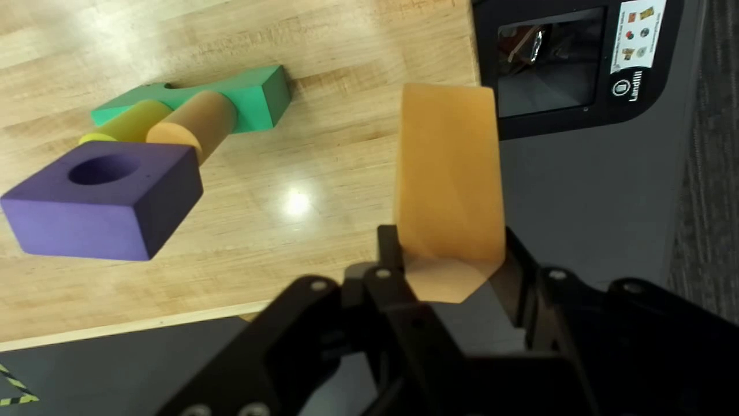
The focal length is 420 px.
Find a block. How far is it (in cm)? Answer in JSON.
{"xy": [450, 167], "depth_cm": 16.6}
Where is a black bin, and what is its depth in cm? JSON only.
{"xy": [595, 104], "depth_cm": 89.5}
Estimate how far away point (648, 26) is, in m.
0.805
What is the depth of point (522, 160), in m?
1.475
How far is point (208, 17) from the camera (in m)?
0.386
